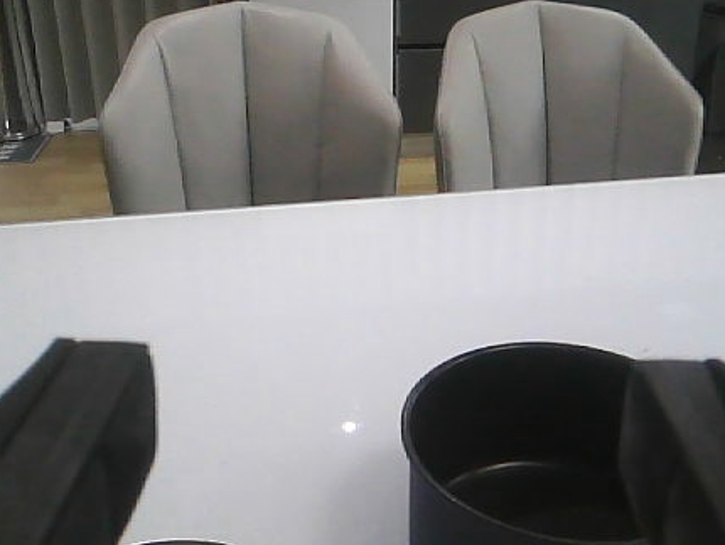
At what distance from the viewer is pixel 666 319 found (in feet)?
2.331

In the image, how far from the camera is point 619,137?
1.432 metres

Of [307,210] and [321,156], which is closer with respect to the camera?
[307,210]

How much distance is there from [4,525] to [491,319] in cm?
64.9

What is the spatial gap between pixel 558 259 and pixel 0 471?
0.773 metres

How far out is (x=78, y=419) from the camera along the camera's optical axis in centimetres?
9.4

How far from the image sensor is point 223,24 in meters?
1.362

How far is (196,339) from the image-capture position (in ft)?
2.263

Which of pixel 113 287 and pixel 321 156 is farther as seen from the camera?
pixel 321 156

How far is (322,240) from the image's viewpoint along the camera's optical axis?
34.35 inches

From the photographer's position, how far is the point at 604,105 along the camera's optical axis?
4.687 feet

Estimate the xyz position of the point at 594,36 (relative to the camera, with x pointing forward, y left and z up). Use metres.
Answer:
(1.420, -0.408, 0.415)

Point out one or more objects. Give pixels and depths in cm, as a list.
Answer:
- pot (528,491): 51.5 cm

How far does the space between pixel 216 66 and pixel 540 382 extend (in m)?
1.013

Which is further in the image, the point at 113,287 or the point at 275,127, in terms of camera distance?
the point at 275,127

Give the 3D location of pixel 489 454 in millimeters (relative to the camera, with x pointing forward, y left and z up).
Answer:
(527, -80, -114)

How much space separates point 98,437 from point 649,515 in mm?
65

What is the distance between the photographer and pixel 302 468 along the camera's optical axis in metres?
0.540
